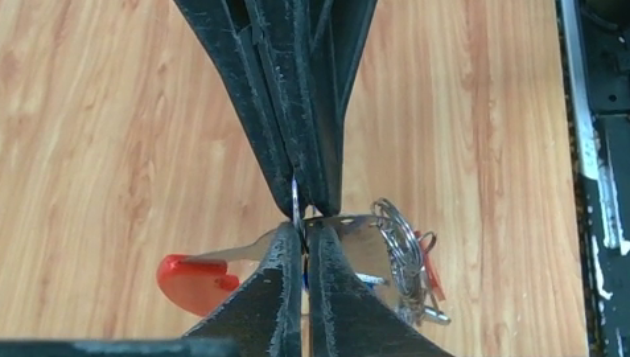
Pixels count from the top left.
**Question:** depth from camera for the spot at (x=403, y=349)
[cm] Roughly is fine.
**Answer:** Roughly 7 cm.

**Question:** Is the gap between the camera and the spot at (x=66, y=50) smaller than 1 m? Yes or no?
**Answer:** Yes.

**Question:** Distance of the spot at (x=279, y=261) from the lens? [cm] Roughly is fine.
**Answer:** Roughly 11 cm.

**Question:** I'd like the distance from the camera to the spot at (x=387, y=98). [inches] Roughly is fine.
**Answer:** Roughly 20 in.

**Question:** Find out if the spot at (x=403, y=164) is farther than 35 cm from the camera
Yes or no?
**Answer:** Yes.

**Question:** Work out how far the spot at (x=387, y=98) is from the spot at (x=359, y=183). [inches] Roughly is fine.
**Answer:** Roughly 3 in.

